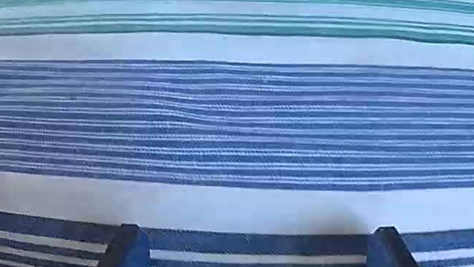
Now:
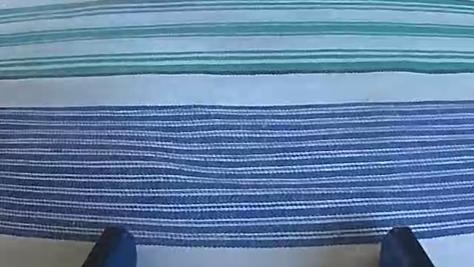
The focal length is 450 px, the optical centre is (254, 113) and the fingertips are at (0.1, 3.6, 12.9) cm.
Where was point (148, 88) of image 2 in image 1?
[159, 44]
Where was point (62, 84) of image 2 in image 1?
[78, 40]
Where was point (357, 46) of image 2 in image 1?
[356, 14]
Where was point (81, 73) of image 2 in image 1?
[97, 30]
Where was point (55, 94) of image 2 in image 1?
[71, 48]
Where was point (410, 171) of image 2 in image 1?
[399, 128]
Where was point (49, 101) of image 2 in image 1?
[65, 54]
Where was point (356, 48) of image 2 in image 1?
[354, 16]
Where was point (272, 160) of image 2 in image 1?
[271, 112]
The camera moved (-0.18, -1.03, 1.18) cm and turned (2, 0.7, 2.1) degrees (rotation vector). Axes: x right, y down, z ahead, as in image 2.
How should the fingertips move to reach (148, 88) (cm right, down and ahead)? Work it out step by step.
In image 1: (159, 44)
Lens distortion: small
Corrected for the turn = (159, 44) rotated by (-2, -0.7, -2.1) degrees = (152, 63)
Disparity in y = 63 - 88 = -25 px
Pixels from centre = 63 - 113 = -50 px
Depth = (focal length × move down - pixels from centre × move ahead) / disparity = (450 × (-1.03) - (-50) × 1.18) / (-25) = (-463.5 - (-59)) / (-25) = -404.5 / (-25) = 16.2 cm
Right of the camera = (x - centre x) × depth / focal length = (148 - 254) × 16.2 / 450 = -3.8 cm
Down from the camera = (y - centre y) × depth / focal length = (88 - 113) × 16.2 / 450 = -0.9 cm
Offset = (right, down, depth) - fingertips = (-3.8, -0.9, 16.2) - (0.1, 3.6, 12.9) = (-3.9, -4.5, 3.3) cm
Between the fingers? no
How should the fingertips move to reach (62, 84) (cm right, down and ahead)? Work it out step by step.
In image 1: (78, 40)
Lens distortion: too large to triangulate
Depth ≈ 16.1 cm
Right of the camera ≈ -7.3 cm
Down from the camera ≈ -1.1 cm
Offset = (right, down, depth) - fingertips = (-7.3, -1.1, 16.1) - (0.1, 3.6, 12.9) = (-7.4, -4.7, 3.2) cm
Between the fingers? no
